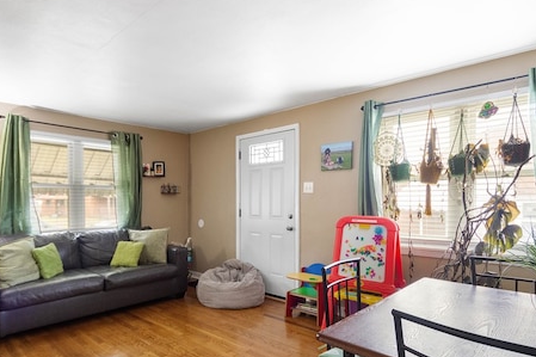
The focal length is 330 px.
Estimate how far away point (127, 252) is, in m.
3.910
